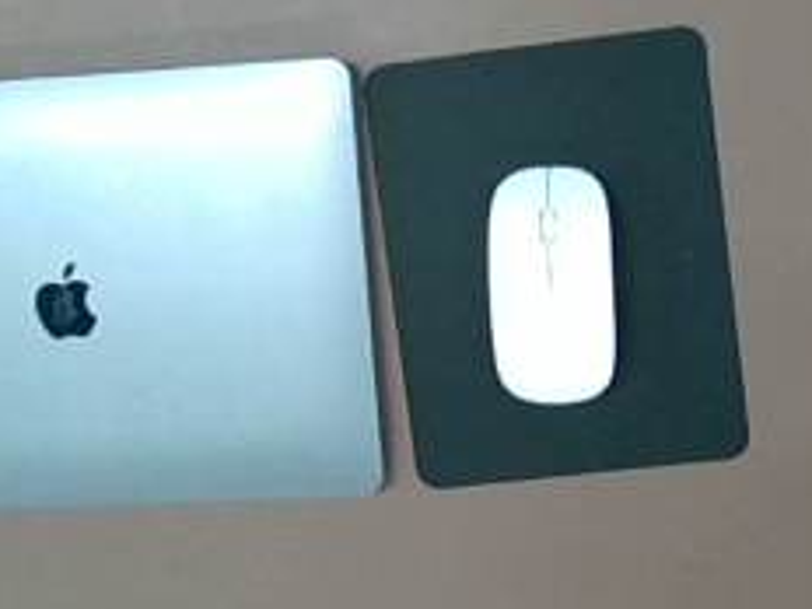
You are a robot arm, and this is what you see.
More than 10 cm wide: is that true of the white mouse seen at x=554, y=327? no
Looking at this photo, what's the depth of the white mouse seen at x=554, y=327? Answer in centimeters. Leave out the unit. 63.3
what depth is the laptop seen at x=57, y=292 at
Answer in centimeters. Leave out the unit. 66.1
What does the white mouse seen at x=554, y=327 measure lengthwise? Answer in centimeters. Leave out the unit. 11.1
